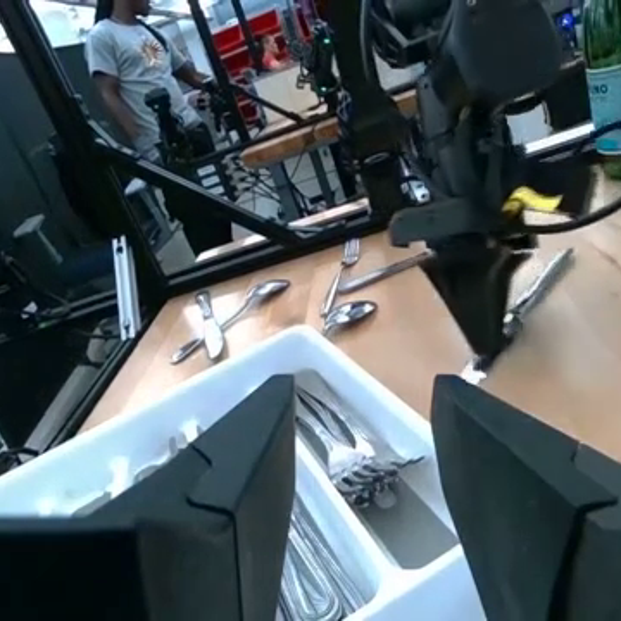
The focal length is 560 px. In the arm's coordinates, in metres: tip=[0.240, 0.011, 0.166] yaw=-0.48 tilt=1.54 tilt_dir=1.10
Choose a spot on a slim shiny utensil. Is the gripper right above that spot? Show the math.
Slim shiny utensil: at (533, 288)
Spot straight below the gripper: below the picture
Gap right in the picture ≈ 0.134 m
Gap up in the picture ≈ 0.360 m
Picture right, in the arm's axes = (cos(yaw), sin(yaw)) = (cos(-0.48), sin(-0.48)) = (0.887, -0.462)
Picture up, in the arm's axes = (-sin(yaw), cos(yaw)) = (0.462, 0.887)
Move = gap right · picture right + gap up · picture up = 0.134 · (0.887, -0.462) + 0.360 · (0.462, 0.887) = (0.285, 0.257) m
Goal = tip + move = (0.240, 0.011) + (0.285, 0.257) = (0.525, 0.268) m
Distance to move = √(0.285² + 0.257²) = 0.384 m
Lined up (within 0.02 m)? 0.384 ≥ 0.02, so no
